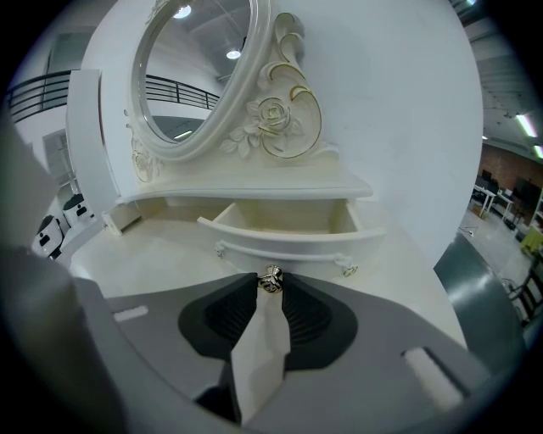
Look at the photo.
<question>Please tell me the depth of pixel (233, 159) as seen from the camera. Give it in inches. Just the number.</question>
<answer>10.5</answer>
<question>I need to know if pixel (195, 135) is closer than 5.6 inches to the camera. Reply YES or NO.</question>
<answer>NO</answer>
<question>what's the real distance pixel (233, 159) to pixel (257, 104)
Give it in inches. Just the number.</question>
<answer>4.9</answer>
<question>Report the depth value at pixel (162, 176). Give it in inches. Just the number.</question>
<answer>13.5</answer>
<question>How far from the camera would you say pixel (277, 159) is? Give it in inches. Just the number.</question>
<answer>9.4</answer>
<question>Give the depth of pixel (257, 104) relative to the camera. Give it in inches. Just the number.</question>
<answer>7.7</answer>
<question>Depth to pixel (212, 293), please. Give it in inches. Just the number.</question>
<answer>2.5</answer>
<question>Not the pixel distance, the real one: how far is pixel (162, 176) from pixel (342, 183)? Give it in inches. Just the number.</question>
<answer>19.8</answer>
